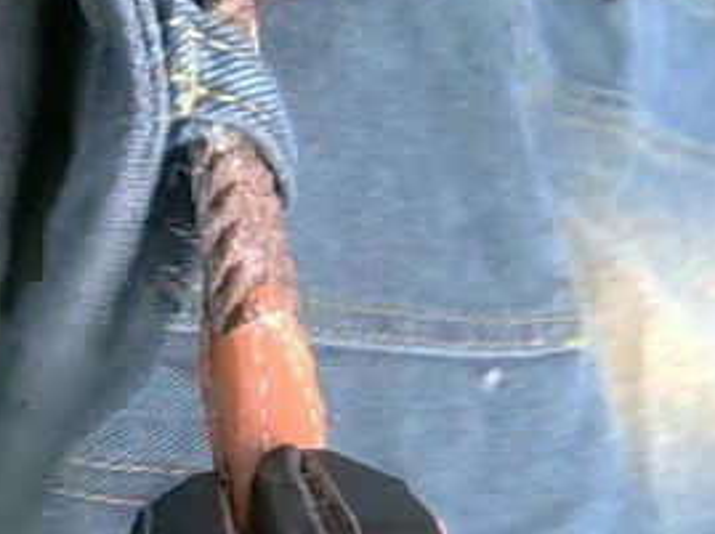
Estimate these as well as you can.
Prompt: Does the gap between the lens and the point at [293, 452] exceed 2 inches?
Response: yes

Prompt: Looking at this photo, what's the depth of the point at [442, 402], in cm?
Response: approx. 26.5 centimetres

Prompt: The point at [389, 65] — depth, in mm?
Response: approx. 282 millimetres

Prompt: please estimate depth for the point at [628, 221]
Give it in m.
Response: approx. 0.366 metres

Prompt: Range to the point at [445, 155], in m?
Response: approx. 0.293 metres

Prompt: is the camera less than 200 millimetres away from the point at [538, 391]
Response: no

